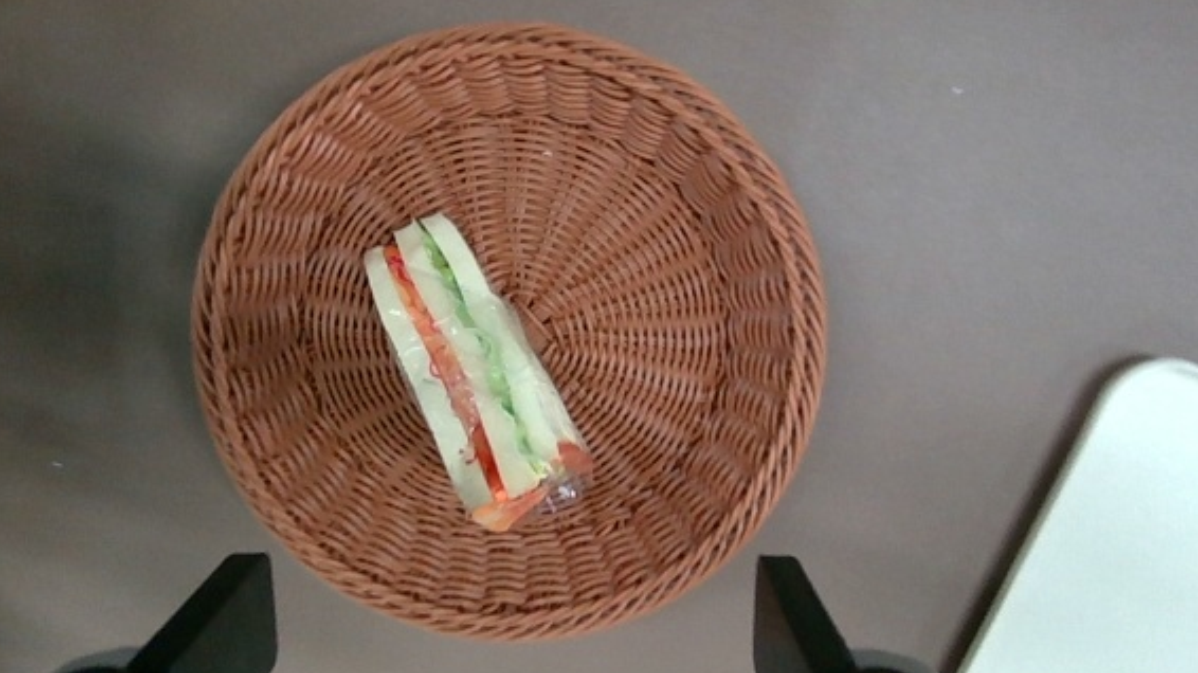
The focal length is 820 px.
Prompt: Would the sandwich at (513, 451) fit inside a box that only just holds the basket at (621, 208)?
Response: yes

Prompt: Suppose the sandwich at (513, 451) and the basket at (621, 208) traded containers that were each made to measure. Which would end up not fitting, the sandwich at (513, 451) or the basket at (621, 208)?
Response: the basket

